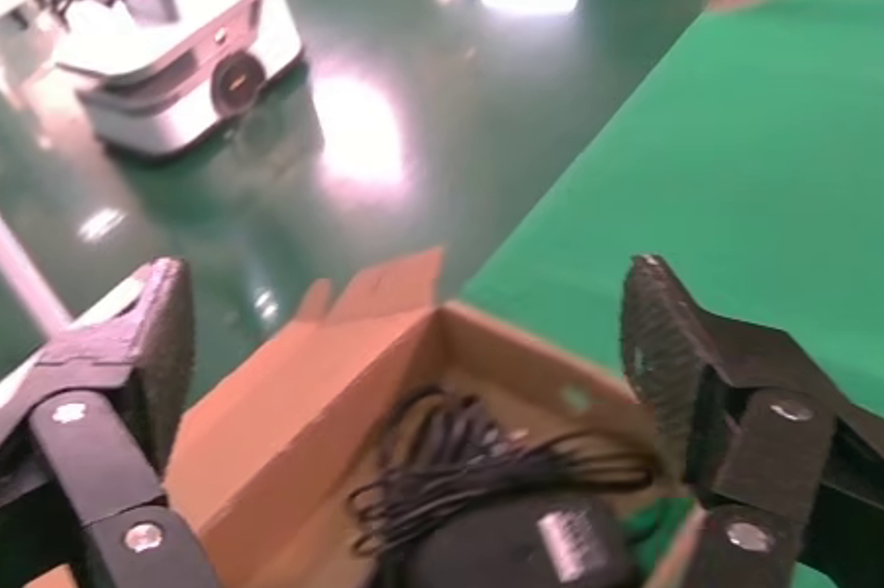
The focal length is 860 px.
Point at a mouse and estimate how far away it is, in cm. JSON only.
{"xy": [516, 563], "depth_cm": 39.4}
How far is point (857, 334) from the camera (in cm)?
45.2
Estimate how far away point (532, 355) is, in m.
0.446
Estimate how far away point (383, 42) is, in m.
2.547
